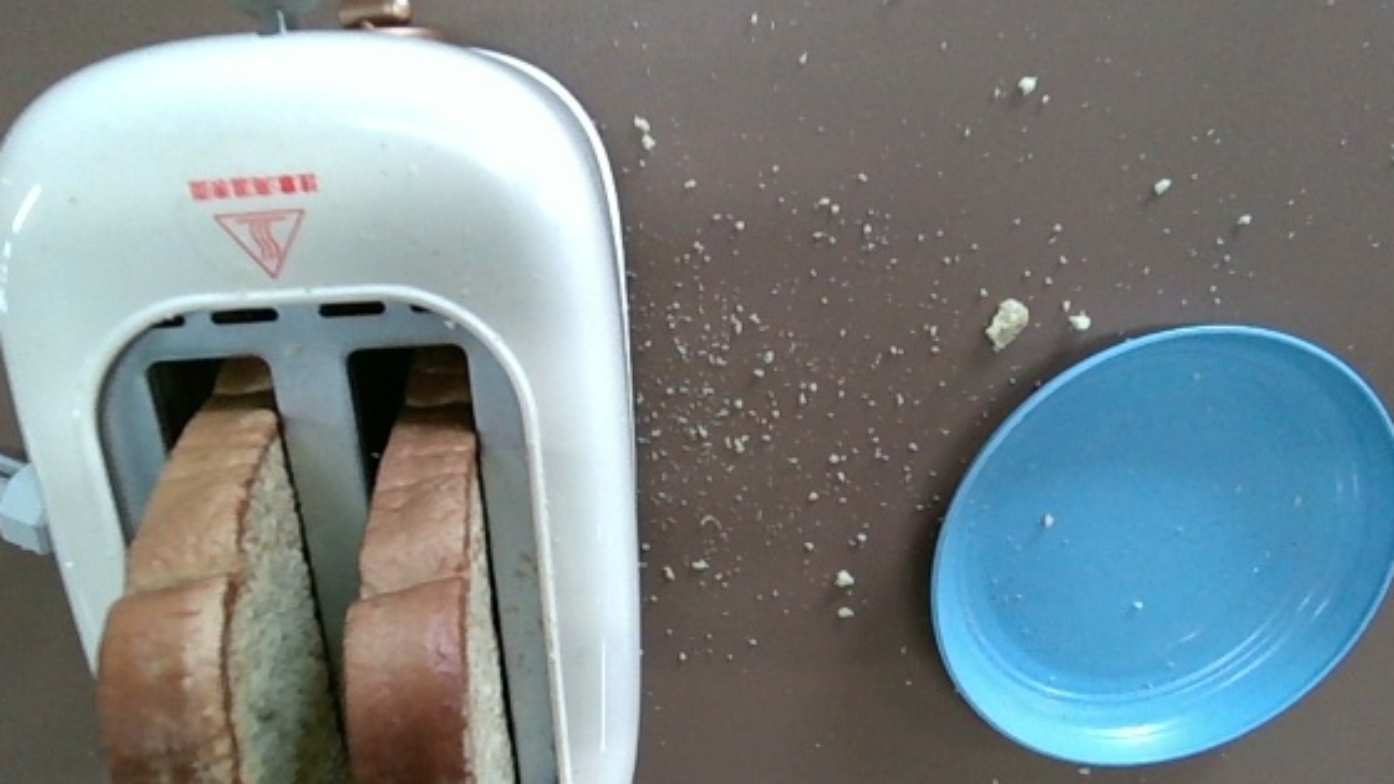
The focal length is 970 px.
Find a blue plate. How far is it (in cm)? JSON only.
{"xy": [1176, 531], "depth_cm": 40.4}
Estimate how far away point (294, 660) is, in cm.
20.2
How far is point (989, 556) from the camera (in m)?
0.402
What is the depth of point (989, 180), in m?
0.352
